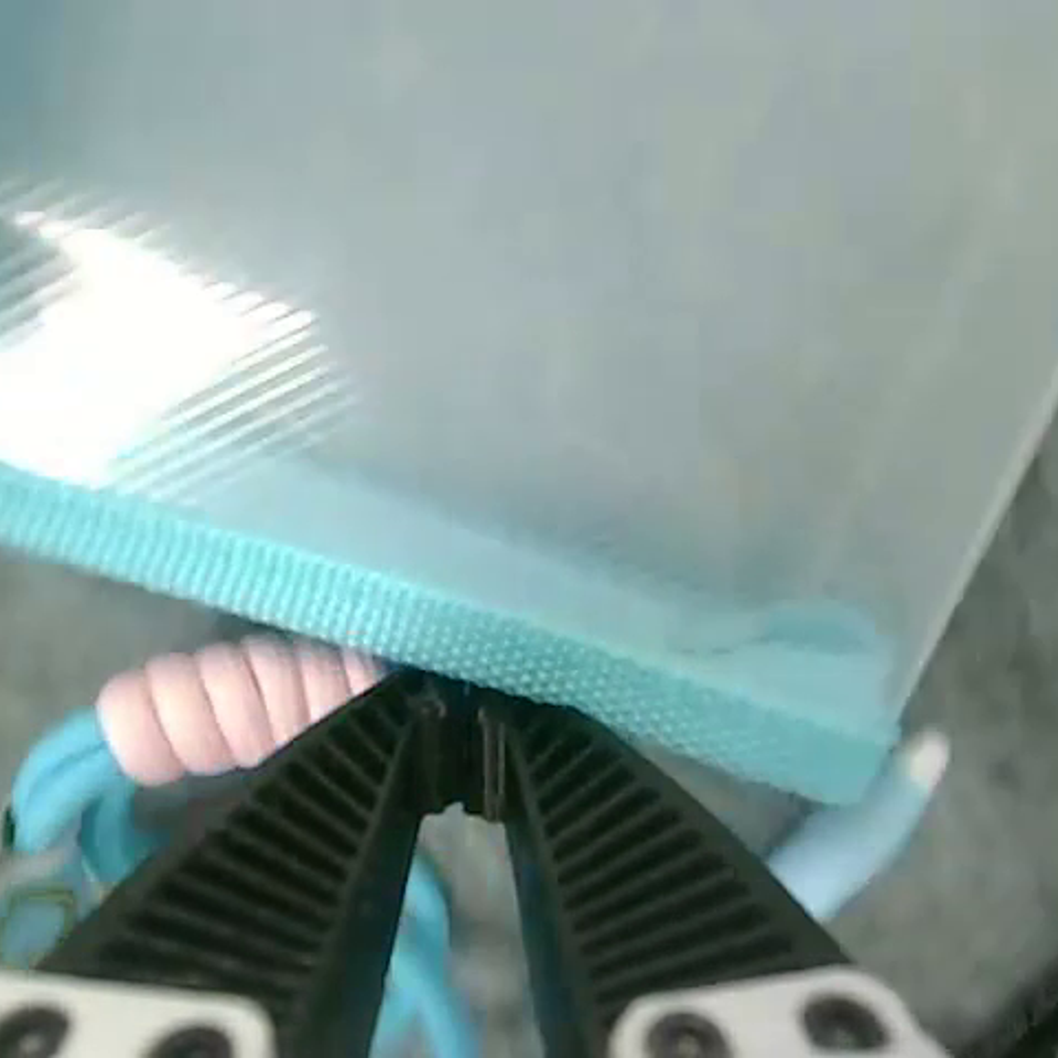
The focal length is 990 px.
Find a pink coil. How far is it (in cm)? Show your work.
Pixel: (210, 710)
Edges: (104, 733), (382, 673)
Apparent size = √((382 - 104)² + (733 - 673)²) = 284 px
Physical size ≈ 3.3 cm
Distance = focal length · physical size / apparent size = 990 · 3.3 / 284 = 11.5 cm
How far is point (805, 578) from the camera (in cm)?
13.2
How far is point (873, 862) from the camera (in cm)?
13.7
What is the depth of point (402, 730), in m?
0.111
